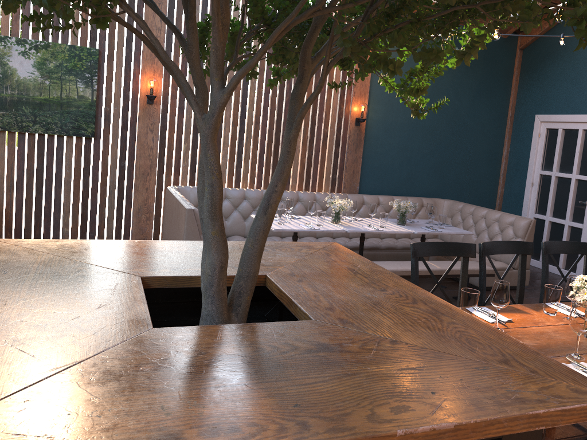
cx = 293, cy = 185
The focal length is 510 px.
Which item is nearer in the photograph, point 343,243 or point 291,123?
point 291,123

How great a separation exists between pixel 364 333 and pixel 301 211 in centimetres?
492

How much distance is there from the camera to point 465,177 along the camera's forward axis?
7766 mm

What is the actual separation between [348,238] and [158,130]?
2808mm

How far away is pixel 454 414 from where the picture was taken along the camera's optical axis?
1166 millimetres

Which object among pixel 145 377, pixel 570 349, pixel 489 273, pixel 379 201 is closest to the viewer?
pixel 145 377

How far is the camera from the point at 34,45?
17.8 ft

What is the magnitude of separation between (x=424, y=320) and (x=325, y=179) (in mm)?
5147

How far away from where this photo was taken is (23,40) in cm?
537

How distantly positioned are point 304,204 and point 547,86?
3.97 meters

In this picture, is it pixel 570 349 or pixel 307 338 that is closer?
pixel 307 338

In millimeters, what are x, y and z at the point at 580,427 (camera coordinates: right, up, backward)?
(1735, -1464, -3067)

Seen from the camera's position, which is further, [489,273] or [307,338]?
[489,273]

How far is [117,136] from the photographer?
231 inches

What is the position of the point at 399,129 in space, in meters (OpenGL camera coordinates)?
(1.52, 0.80, -7.25)

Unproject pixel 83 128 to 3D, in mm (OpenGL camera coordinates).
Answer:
(-2347, 647, -5680)

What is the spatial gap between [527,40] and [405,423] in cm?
775

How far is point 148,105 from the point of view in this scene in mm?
5951

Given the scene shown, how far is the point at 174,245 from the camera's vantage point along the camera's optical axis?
252 centimetres

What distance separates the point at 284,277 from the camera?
215 centimetres

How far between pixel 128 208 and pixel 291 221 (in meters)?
2.03

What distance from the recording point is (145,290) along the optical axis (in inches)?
96.5

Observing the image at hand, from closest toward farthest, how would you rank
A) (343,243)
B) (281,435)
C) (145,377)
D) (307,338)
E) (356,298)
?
(281,435) → (145,377) → (307,338) → (356,298) → (343,243)
